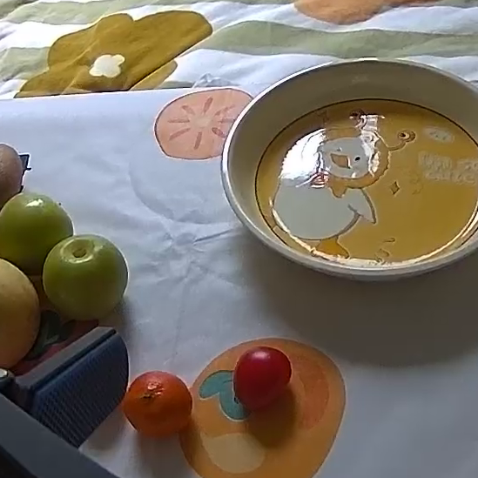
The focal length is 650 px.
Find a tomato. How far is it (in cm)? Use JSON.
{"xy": [261, 370], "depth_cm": 33.5}
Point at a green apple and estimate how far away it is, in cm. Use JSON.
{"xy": [87, 272], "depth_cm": 35.8}
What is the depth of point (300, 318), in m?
0.380
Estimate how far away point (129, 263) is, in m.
0.410
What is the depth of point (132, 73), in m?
0.854
